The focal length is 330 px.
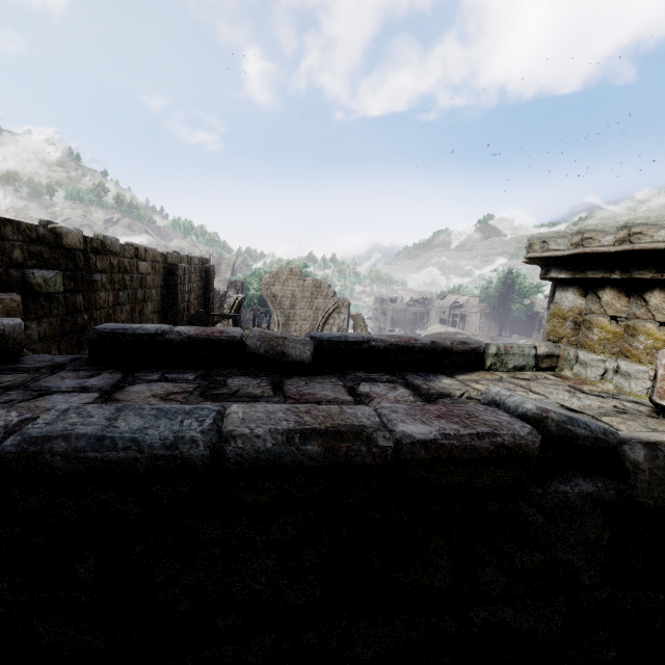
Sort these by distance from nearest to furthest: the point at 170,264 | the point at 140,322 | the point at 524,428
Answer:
the point at 524,428
the point at 140,322
the point at 170,264

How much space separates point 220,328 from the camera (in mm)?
2828

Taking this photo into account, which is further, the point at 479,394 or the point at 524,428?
the point at 479,394

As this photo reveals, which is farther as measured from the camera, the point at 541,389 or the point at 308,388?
the point at 541,389

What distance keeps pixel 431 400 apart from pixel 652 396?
144cm

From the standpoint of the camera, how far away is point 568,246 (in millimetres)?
2963

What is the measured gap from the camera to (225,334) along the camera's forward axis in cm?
269

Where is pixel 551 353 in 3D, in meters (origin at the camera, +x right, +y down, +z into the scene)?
(2.18, 0.21, 3.31)

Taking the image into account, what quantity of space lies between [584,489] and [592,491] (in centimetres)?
4

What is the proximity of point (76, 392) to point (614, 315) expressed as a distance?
159 inches

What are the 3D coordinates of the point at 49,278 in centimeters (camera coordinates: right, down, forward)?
(-494, -93, 580)

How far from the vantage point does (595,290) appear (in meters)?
2.99

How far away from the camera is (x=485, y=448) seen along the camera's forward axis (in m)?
1.16

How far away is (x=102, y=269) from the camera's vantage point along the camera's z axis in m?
7.65

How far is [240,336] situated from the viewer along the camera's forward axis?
8.93ft

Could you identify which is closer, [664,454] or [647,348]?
[664,454]

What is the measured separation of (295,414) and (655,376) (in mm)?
2457

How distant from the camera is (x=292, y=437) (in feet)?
3.39

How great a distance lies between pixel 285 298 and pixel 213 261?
53.6 metres

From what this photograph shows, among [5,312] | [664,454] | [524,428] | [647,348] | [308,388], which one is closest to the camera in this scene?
[524,428]

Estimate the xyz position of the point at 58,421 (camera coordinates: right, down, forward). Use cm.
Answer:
(-82, 27, 100)

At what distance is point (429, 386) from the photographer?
2.56 metres

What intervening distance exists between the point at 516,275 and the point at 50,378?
68782mm
